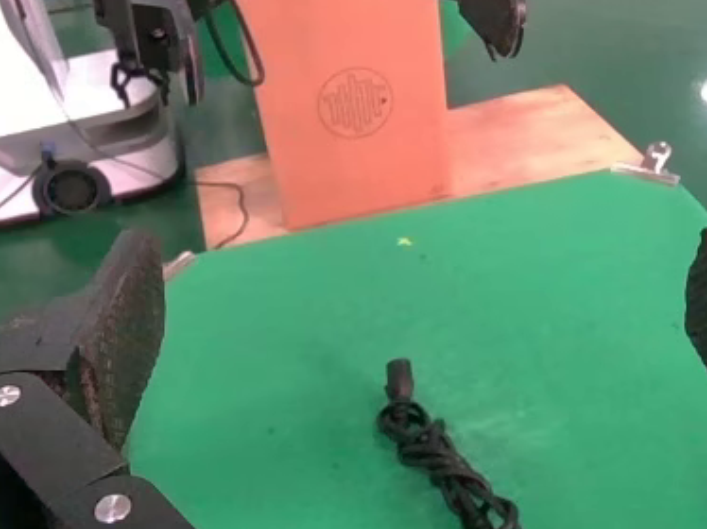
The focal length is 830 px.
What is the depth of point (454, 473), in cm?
57.3
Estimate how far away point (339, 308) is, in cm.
75.7
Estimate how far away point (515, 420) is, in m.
0.638
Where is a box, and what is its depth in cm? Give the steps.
Location: (346, 34)
Endpoints: (261, 112), (442, 75)
Span in the image = sqrt((442 - 261)^2 + (112 - 75)^2) = 185 px
True span: about 18.6 cm
Distance = focal length * true span / span in the image = 830 * 18.6 / 185 = 83.4 cm
